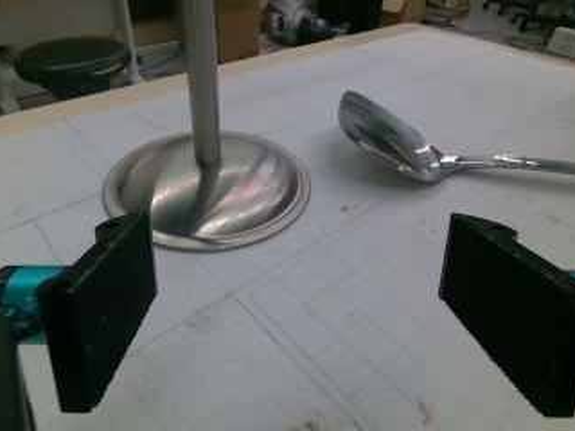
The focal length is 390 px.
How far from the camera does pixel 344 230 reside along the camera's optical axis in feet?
0.833

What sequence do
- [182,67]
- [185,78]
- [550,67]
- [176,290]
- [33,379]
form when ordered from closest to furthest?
[33,379]
[176,290]
[185,78]
[550,67]
[182,67]

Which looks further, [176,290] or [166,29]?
[166,29]

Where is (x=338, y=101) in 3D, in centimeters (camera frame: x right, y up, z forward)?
(5.4, 12.2, 42.1)

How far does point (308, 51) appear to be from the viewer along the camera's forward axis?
554mm

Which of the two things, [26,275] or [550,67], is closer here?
[26,275]

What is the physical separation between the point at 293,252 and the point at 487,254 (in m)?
0.153

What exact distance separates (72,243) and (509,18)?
14.430 ft

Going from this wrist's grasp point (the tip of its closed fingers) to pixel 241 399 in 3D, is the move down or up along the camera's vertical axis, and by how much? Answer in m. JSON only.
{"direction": "down", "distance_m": 0.071}

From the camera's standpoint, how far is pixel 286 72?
47.8 cm

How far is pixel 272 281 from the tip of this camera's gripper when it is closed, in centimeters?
10.7

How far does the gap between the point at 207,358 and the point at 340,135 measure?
245mm

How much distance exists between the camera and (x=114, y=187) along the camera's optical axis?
0.261m

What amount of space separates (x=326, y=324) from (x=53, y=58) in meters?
1.145

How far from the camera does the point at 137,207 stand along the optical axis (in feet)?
0.806

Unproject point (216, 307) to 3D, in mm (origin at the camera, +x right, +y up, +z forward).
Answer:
(-37, -47, 197)

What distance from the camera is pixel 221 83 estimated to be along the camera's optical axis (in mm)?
435

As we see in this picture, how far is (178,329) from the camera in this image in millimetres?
185

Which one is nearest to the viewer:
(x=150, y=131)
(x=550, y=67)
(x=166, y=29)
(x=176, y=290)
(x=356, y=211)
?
(x=176, y=290)

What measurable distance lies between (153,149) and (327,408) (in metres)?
0.222

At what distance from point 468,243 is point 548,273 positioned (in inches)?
0.90

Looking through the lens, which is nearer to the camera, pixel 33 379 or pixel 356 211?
pixel 33 379

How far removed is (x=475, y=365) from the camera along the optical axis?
0.187m

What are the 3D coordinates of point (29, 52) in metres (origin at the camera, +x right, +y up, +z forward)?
(-0.719, 0.454, 1.024)

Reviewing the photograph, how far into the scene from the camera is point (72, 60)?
1.005 meters

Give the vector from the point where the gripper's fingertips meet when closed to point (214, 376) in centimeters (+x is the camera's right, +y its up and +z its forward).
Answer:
(-3.5, -6.5, 5.6)

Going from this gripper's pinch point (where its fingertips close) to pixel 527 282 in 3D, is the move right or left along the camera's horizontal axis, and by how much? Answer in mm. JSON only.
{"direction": "right", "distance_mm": 43}
